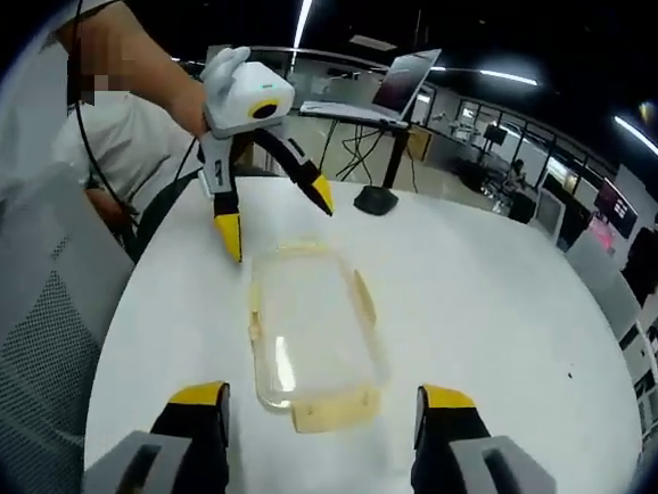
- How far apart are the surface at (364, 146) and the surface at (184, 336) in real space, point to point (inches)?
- About 144.0 in
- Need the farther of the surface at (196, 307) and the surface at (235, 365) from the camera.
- The surface at (196, 307)
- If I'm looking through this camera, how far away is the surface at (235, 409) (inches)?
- About 5.3 in
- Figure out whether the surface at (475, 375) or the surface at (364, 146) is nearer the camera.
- The surface at (475, 375)
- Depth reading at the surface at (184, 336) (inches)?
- About 6.7 in
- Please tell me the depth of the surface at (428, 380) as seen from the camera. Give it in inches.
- About 7.1 in
